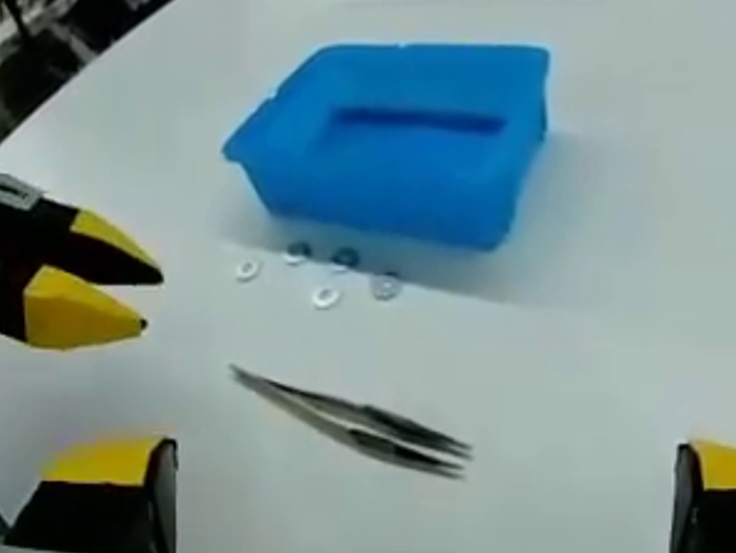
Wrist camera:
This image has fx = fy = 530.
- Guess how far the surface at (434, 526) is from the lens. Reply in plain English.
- That's 18.4 cm.
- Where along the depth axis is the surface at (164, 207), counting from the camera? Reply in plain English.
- Maybe 37.3 cm.
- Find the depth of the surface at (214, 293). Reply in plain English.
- I'd estimate 29.8 cm.
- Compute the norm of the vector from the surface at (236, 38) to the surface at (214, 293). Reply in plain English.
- roughly 39.6 cm
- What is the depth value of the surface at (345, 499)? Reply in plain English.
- 20.2 cm.
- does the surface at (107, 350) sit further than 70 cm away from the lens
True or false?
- false
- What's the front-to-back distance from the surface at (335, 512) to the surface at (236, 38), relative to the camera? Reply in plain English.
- 36.2 cm farther.
